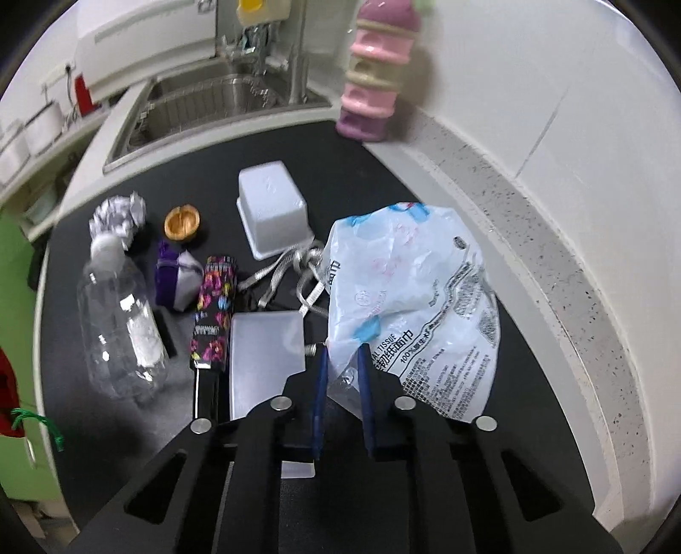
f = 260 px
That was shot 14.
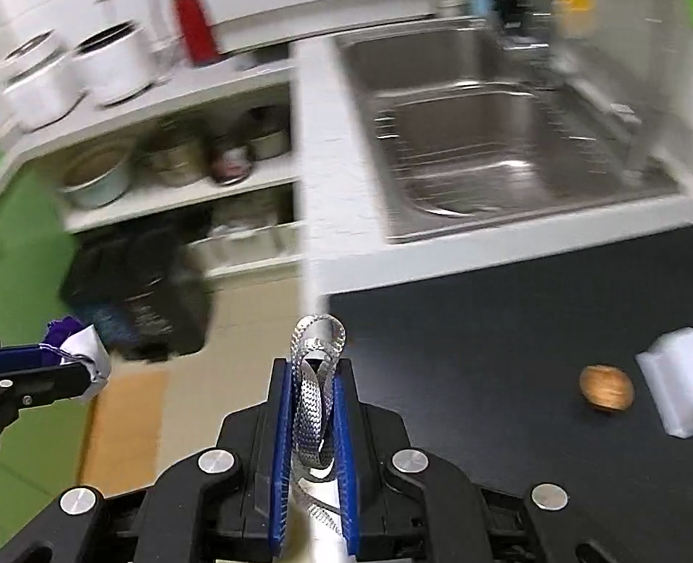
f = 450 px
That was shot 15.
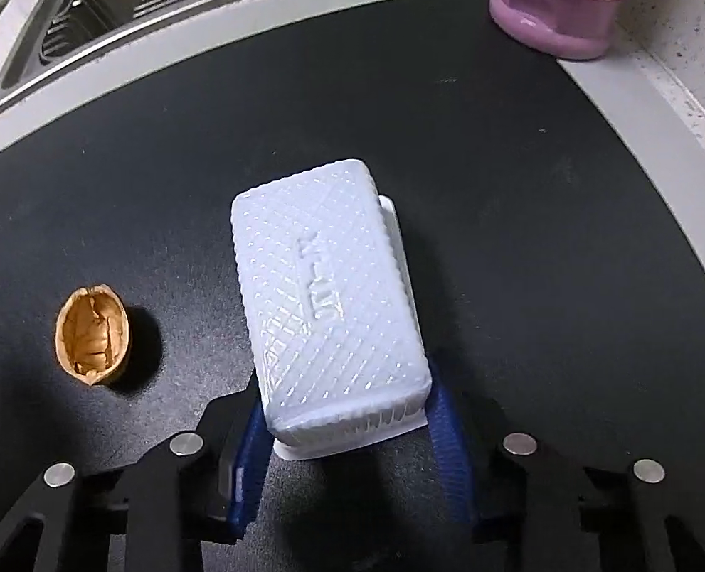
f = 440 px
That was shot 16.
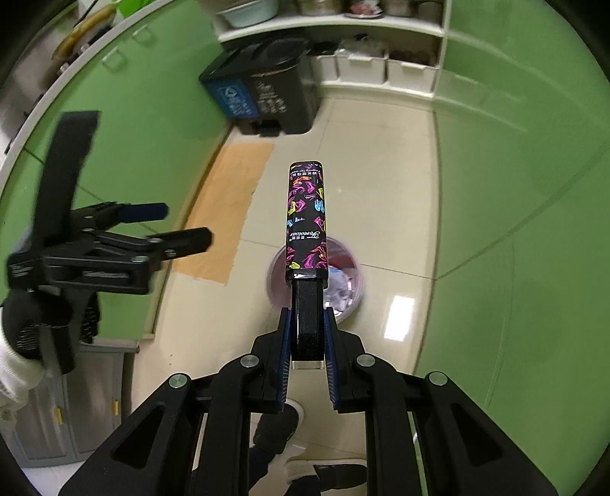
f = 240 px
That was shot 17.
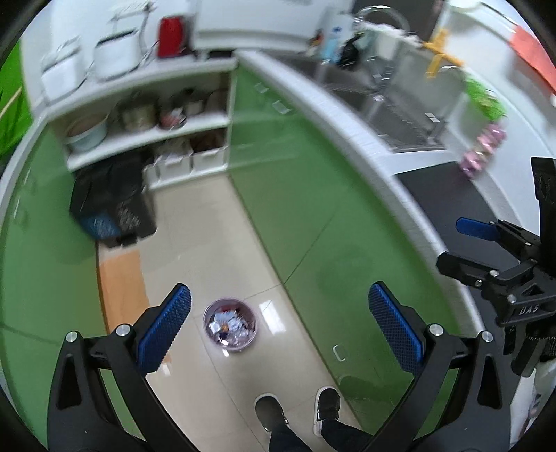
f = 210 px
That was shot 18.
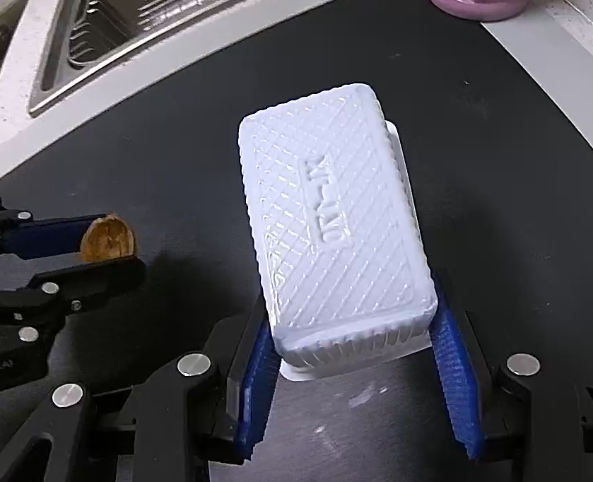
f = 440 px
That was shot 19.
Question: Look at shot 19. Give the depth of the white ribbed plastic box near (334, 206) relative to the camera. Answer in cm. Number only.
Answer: 10.4

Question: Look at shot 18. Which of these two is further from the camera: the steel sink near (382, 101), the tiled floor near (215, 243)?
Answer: tiled floor

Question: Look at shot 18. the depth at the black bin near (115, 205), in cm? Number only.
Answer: 73.4

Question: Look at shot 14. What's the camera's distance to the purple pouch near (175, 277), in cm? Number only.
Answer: 15.2

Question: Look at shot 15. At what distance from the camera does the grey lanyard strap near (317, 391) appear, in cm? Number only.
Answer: 11.3

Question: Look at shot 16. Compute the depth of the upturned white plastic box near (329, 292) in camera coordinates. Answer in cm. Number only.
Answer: 10.4

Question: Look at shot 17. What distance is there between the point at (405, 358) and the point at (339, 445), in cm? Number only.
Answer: 34.7

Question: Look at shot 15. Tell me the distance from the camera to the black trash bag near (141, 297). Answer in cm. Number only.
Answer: 121.2

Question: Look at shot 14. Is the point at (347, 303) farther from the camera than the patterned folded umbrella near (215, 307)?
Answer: no

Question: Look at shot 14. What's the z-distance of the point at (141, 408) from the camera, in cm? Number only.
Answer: 12.8

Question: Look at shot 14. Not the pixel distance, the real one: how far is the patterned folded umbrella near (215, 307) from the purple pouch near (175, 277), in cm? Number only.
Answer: 3.8

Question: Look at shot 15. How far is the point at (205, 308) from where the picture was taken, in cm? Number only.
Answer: 151.1

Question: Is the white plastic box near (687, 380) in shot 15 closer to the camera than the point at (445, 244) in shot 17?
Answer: yes

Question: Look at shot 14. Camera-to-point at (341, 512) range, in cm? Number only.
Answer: 11.9

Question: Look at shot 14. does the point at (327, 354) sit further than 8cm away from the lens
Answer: yes

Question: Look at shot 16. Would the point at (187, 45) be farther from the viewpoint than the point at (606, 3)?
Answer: yes

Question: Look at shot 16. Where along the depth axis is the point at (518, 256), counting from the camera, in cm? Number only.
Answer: 14.9

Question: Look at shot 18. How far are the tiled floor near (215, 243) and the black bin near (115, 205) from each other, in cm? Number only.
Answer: 56.1

